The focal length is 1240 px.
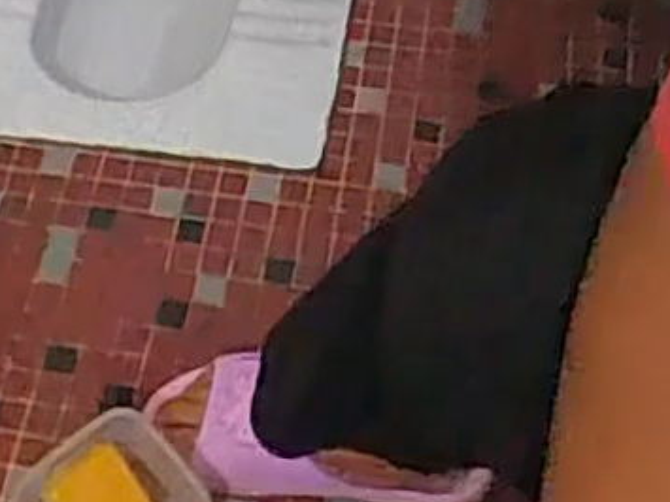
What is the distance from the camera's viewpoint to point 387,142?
40.31 inches

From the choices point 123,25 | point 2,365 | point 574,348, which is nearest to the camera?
point 574,348

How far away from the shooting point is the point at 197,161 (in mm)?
1004

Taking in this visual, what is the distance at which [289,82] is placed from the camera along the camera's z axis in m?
1.06

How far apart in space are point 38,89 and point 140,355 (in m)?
0.28

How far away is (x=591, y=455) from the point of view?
1.209ft

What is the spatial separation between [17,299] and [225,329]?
0.550ft

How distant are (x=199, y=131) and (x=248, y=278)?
0.575ft

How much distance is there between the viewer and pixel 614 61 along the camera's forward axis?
3.468ft

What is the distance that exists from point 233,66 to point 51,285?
250 millimetres

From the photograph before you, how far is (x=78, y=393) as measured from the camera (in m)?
0.91

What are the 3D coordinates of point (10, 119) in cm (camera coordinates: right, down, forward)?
(-27.3, -11.0, 102.6)

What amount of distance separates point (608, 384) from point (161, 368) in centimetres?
58.0

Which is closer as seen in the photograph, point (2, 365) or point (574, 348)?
point (574, 348)

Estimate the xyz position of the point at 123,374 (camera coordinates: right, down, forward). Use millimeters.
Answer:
(-155, 91, 909)

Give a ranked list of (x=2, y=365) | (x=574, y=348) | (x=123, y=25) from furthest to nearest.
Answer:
(x=123, y=25) > (x=2, y=365) > (x=574, y=348)

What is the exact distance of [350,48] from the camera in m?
1.07

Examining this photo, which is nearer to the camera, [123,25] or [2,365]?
[2,365]

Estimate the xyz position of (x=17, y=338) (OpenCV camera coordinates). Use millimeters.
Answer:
(-241, 67, 935)

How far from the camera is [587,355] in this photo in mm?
371

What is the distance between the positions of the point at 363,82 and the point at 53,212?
285 millimetres

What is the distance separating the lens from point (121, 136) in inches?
41.12
